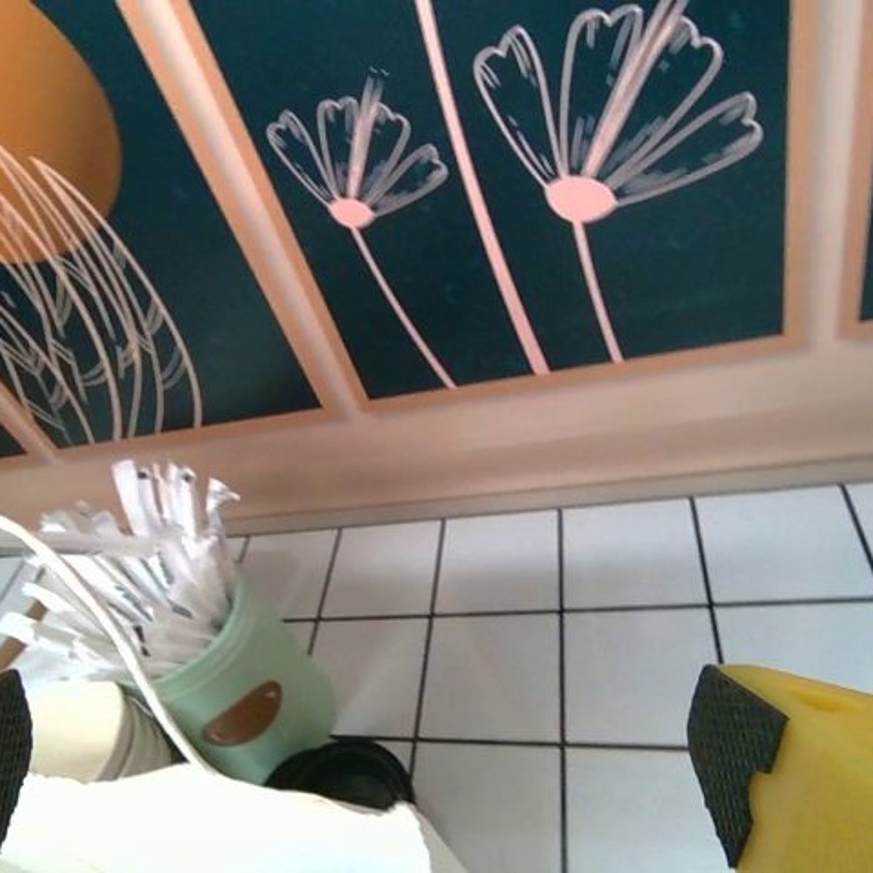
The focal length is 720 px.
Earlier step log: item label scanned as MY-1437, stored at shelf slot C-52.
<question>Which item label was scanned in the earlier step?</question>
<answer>The item label scanned was MY-1437.</answer>
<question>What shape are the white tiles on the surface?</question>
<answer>Square</answer>
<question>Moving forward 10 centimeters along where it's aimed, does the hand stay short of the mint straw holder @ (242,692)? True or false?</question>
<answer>True.</answer>
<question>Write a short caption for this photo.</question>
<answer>Tiled counter beneath a floral wall</answer>
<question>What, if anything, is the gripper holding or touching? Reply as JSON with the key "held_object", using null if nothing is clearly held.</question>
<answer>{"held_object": null}</answer>
